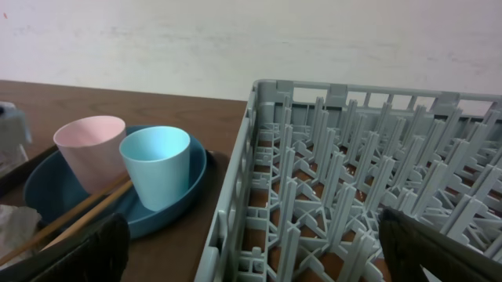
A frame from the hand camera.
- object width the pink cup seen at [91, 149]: 7.1 cm
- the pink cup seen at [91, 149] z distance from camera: 27.8 cm
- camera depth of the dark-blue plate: 30.5 cm
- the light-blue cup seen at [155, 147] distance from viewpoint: 31.4 cm
